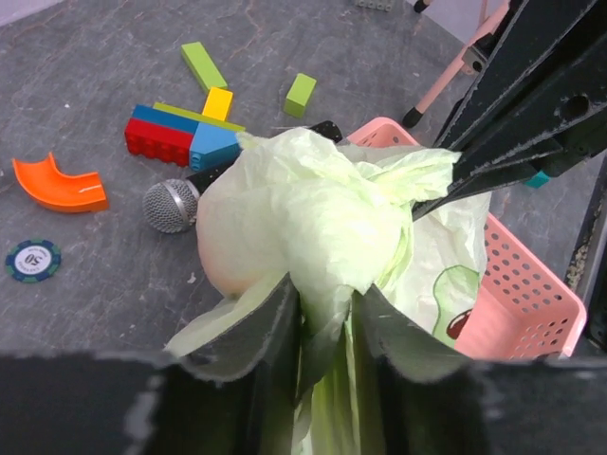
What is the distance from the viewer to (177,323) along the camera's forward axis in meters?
0.378

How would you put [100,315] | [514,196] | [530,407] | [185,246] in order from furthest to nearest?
[514,196] → [185,246] → [100,315] → [530,407]

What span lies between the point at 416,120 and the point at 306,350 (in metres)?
0.489

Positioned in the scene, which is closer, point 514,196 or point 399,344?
point 399,344

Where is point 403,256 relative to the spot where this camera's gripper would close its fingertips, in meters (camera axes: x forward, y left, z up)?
(0.006, -0.030, 0.008)

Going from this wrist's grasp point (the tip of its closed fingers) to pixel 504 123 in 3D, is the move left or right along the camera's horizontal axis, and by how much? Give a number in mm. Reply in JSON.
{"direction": "right", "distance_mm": 66}

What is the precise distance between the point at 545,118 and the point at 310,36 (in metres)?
0.518

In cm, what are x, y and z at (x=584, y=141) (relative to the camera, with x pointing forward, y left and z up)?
(16.7, -12.0, 3.7)

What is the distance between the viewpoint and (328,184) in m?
0.134

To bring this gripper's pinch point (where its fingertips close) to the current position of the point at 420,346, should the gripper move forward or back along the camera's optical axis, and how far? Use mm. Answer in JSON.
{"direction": "back", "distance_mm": 69}

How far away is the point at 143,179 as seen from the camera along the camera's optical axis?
432mm

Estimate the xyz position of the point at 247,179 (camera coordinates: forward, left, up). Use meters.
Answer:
(0.152, 0.020, 0.018)

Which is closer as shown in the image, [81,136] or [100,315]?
[100,315]

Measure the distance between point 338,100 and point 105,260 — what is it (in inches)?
13.54

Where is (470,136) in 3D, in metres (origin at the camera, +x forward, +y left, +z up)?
(0.156, -0.065, 0.036)

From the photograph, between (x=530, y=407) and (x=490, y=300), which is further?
(x=490, y=300)

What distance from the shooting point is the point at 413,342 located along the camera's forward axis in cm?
8.1

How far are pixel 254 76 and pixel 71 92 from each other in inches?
8.15

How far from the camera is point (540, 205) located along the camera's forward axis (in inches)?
22.03

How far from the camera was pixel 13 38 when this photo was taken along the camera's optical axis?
47.0 centimetres

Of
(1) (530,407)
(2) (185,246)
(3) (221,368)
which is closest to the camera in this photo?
(1) (530,407)

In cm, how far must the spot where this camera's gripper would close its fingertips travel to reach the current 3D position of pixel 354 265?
3.1

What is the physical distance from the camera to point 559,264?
1.704 ft

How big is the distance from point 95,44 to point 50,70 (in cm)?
6.2

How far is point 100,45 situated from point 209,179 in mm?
238

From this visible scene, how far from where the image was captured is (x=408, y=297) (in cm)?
18.5

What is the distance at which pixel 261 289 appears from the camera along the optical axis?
14.0cm
